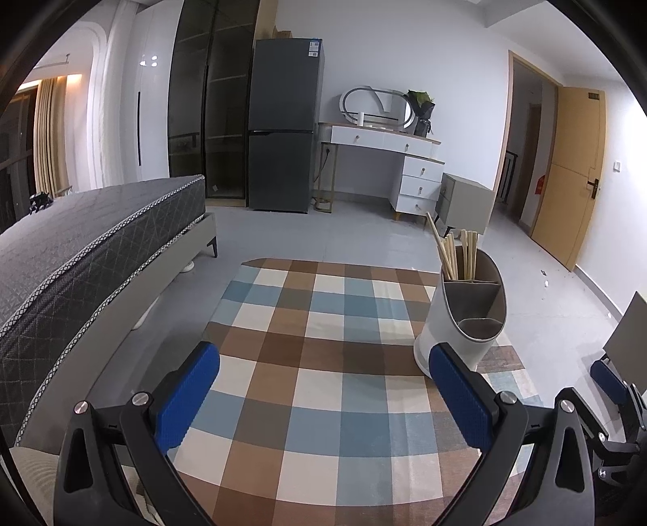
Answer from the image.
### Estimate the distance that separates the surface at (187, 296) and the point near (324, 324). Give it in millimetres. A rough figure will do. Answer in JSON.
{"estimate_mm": 796}

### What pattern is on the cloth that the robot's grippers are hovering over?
It has a checked pattern in brown, blue and cream.

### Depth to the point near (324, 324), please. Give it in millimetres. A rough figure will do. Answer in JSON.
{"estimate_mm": 421}

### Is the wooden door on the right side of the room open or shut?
The wooden door is open.

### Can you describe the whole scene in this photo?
The photo shows a bedroom with a grey mattress on a bed at the left, and a dark fridge and a white dressing table with a mirror along the far side. In the foreground, black gripper arms with blue pads reach over a checked cloth, where a light-coloured holder contains several wooden sticks.

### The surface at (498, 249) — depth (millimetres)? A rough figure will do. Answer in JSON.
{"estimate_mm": 1758}

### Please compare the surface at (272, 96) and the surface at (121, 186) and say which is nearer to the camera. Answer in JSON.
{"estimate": "surface at (121, 186)"}

